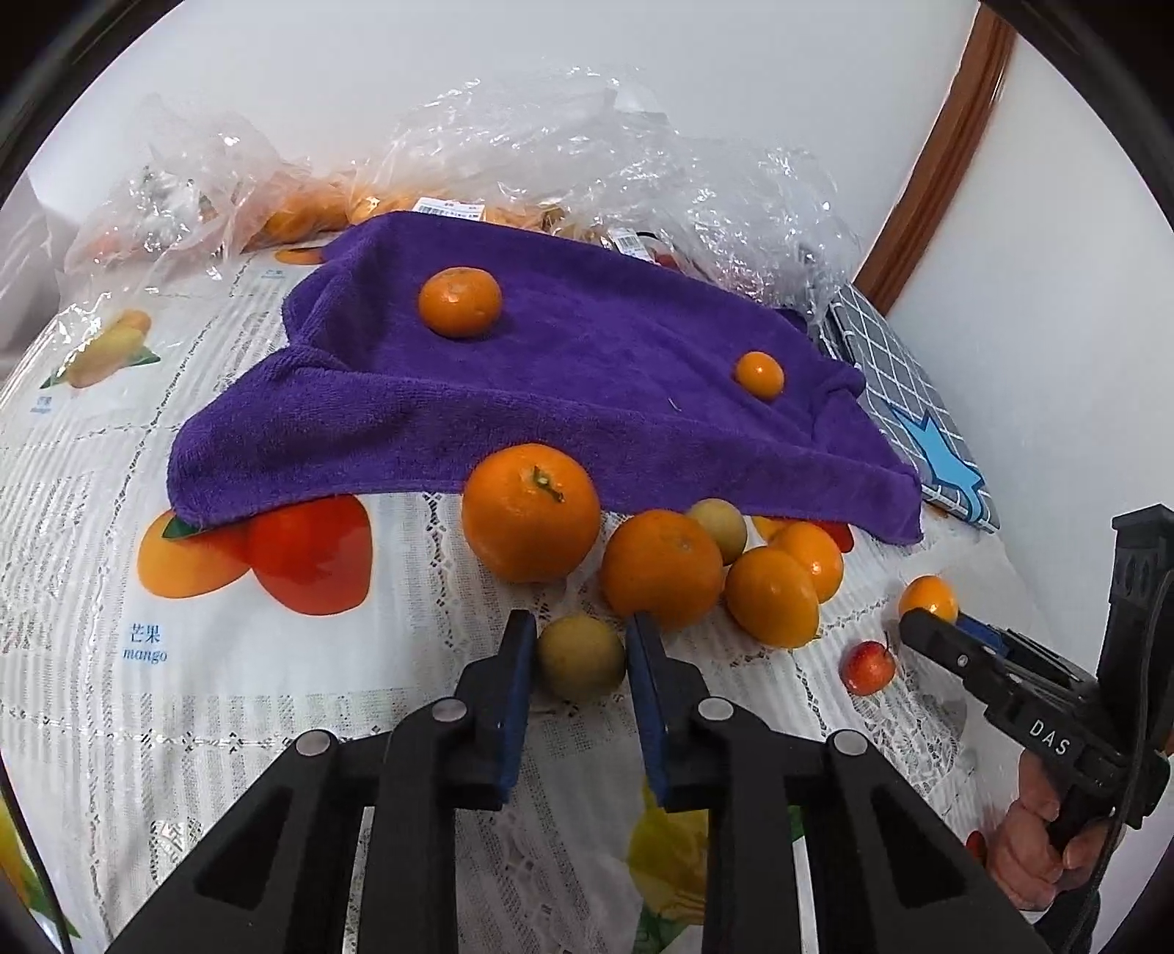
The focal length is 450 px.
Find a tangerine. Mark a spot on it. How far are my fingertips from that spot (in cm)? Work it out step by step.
Where the fingertips would meet: pixel (579, 626), depth ≈ 13.1 cm
Tangerine: pixel (532, 505), depth ≈ 12.1 cm
Forward = object depth − fingertip depth = 12.1 − 13.1 = -1.0 cm
Right of the fingertips ≈ -1.3 cm
Down from the fingertips ≈ -3.6 cm
Total distance = √(forward² + right² + down²) = √((-1.0)² + (-1.3)² + (-3.6)²) = 4.0 cm
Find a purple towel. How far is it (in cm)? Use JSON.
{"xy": [609, 356], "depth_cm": 24.7}
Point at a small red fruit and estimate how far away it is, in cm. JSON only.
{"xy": [870, 667], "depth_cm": 14.6}
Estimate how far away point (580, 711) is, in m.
0.12
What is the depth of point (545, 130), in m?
0.30
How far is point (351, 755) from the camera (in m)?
0.07
